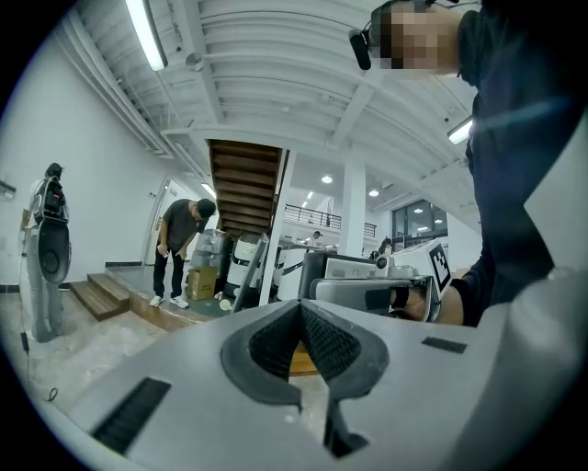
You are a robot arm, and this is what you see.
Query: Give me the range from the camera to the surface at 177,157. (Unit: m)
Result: Depth: 2.12 meters.
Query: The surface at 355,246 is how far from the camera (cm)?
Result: It's about 155 centimeters away.
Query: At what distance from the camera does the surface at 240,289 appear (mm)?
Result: 1419 millimeters from the camera.
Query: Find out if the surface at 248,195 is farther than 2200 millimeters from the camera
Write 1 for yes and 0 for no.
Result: 1
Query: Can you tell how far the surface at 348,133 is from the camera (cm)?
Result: 166 centimeters from the camera.
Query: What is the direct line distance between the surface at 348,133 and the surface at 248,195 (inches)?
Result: They're about 85 inches apart.
